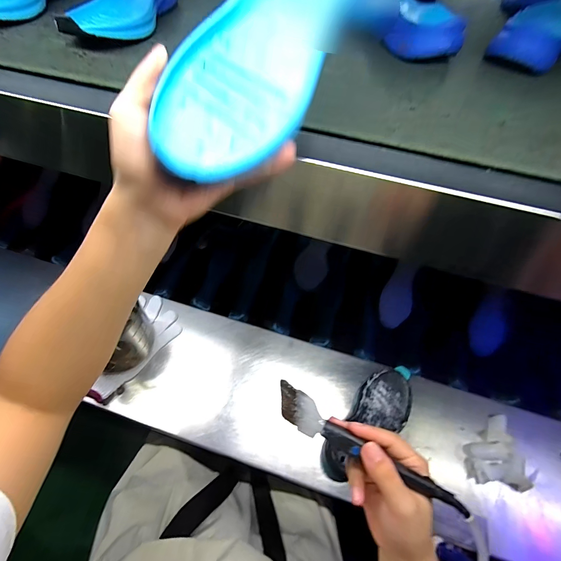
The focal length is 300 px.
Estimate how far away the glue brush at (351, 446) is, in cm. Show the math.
Edge pixels: (280, 392), (468, 519)
Real size across the view: about 20.1 cm
Apparent size = sqrt((468 - 280)^2 + (519 - 392)^2) = 227 px
Distance from the camera = focal length * real size / apparent size = 300 * 20.1 / 227 = 26.6 cm
